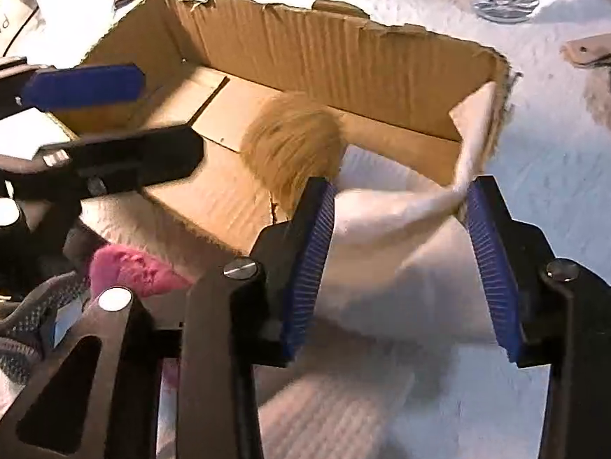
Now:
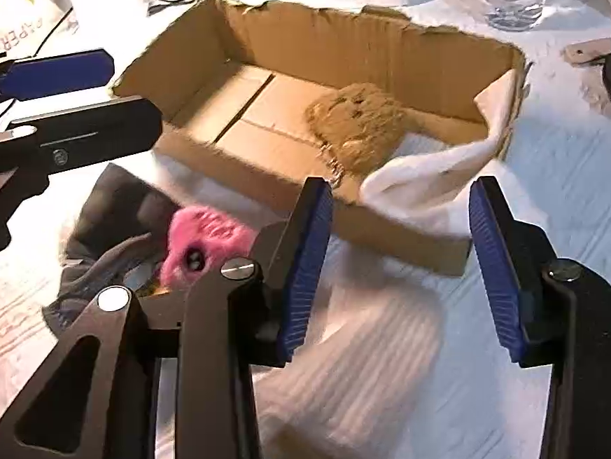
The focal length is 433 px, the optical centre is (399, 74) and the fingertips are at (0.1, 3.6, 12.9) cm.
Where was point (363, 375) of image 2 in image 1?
[323, 435]
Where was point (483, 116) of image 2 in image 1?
[460, 135]
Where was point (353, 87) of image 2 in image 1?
[311, 94]
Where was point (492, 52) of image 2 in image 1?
[469, 58]
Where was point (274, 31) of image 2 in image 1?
[224, 30]
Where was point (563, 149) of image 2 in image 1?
[559, 176]
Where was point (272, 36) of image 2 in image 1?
[223, 34]
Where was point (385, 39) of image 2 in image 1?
[342, 40]
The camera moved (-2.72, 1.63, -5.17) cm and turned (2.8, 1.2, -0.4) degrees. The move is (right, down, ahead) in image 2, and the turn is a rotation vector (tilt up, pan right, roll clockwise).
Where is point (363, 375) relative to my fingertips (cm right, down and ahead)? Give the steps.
Same point in image 1: (323, 435)
Lens distortion: too large to triangulate
Depth by eye ≈ 15.8 cm
Right of the camera ≈ -1.6 cm
Down from the camera ≈ 13.3 cm
From the fingertips = (right, down, depth) - fingertips = (-1.6, 13.3, 15.8) - (0.1, 3.6, 12.9) = (-1.7, 9.7, 2.9) cm
Between the fingers? no
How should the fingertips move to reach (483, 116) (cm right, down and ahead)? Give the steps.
Same point in image 1: (460, 135)
Lens distortion: small
Without the rotation = (460, 135) rotated by (-2.8, -1.2, 0.4) degrees = (451, 157)
Shift in y = 157 - 116 = 41 px
Pixels from centre = 157 - 74 = 83 px
Depth = (focal length * move down - pixels from centre * move ahead) / shift = (433 * 1.63 - 83 * (-5.17)) / 41 = (705.79 - (-429.11)) / 41 = 1134.9 / 41 = 27.7 cm
Right of the camera = (x - centre x) * depth / focal length = (483 - 399) * 27.7 / 433 = 5.4 cm
Down from the camera = (y - centre y) * depth / focal length = (116 - 74) * 27.7 / 433 = 2.7 cm
From the fingertips = (right, down, depth) - fingertips = (5.4, 2.7, 27.7) - (0.1, 3.6, 12.9) = (5.3, -0.9, 14.8) cm
Between the fingers? no
